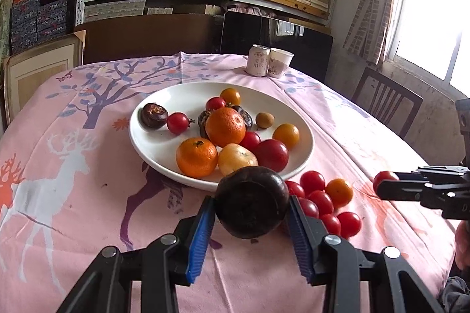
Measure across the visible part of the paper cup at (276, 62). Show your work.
True size ≈ 6.1 cm
Edge pixels: (269, 61), (289, 66)
Size in the image = √((289 − 269)² + (66 − 61)²) = 21 px
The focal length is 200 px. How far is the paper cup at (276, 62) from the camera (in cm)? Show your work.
Distance from the camera = focal length × true size ÷ size in the image = 200 × 6.1 ÷ 21 = 58.1 cm
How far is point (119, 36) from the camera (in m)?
0.871
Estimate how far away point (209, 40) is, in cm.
115.0
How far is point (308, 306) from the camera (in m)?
0.127
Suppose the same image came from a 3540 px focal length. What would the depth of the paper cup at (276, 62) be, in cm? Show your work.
Distance from the camera = focal length × true size ÷ size in the image = 3540 × 6.1 ÷ 21 = 1028.3 cm
